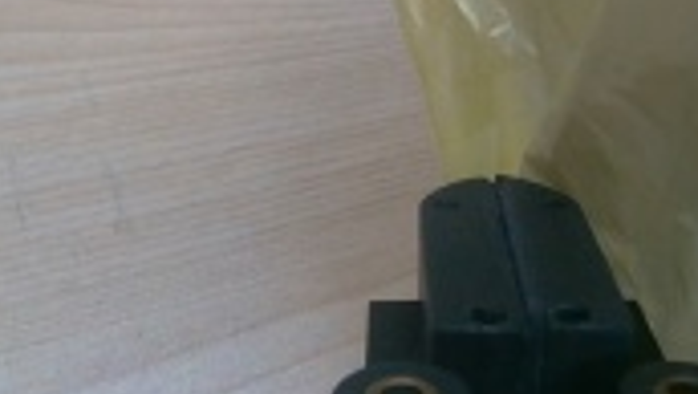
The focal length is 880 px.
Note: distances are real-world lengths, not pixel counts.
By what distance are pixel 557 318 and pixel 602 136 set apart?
2.67 inches

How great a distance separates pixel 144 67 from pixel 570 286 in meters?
0.161

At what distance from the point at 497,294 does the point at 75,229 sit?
5.37 inches

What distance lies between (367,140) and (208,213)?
43mm

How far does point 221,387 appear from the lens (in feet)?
0.613

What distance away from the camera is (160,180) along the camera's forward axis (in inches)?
8.21

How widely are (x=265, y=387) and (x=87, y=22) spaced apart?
106mm

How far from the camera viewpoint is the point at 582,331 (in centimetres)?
8.0

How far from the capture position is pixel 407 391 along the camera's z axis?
0.246 ft

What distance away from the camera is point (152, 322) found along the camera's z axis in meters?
0.192

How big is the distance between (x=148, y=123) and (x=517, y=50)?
0.100 m

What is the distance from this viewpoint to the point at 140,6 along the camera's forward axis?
0.233 meters

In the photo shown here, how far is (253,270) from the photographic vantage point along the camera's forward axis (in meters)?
0.200

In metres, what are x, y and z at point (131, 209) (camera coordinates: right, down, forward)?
(-0.049, 0.003, 0.204)

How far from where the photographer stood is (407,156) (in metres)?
0.218

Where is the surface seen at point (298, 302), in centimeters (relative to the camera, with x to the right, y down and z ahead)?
(-1.1, 2.4, 19.7)

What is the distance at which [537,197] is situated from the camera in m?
0.121

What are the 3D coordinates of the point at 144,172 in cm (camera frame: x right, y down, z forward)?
(-4.7, -0.6, 20.9)
